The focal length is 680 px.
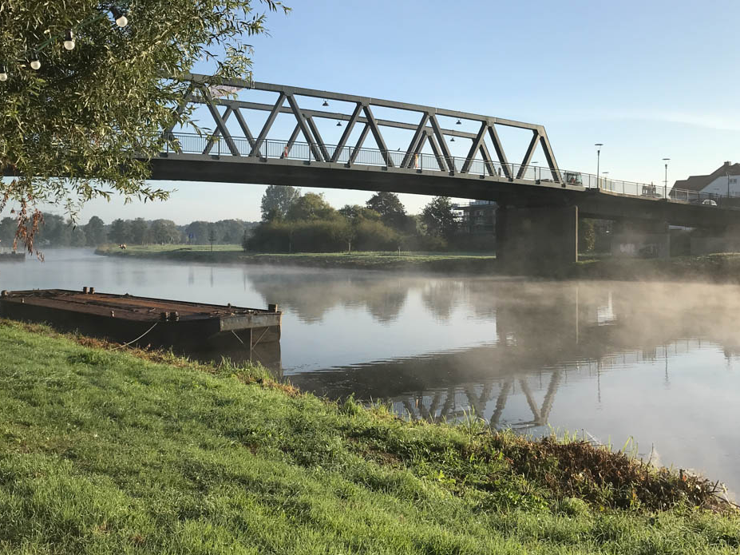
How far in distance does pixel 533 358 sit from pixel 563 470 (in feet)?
41.0

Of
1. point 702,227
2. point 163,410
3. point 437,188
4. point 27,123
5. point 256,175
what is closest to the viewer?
point 27,123

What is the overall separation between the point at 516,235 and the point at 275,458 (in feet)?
175

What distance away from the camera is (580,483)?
8.36 m

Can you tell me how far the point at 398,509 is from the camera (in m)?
6.55

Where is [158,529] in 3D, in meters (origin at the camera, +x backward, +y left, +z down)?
(-5.56, 1.67, 1.98)

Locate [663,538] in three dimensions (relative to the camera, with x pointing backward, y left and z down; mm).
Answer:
(-6172, -2637, 2335)

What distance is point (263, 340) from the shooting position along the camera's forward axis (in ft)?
73.7

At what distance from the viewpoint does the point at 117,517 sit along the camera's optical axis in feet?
18.8

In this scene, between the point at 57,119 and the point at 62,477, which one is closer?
the point at 62,477

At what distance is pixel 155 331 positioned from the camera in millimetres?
21655

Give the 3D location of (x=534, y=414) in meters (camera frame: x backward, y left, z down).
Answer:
(-14.18, -3.40, 2.81)

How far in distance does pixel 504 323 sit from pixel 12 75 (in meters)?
24.2

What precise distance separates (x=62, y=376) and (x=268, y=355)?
10.2m

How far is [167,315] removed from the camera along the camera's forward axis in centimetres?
2208

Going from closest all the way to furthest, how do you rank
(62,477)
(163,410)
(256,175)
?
(62,477) → (163,410) → (256,175)

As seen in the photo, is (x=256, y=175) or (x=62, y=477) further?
(x=256, y=175)

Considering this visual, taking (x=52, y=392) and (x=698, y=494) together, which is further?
(x=52, y=392)

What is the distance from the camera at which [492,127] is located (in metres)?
51.9

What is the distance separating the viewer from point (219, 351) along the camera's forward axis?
71.7 ft

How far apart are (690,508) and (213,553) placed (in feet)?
17.8

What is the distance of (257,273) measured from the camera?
7680 centimetres

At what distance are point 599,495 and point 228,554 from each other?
4777mm
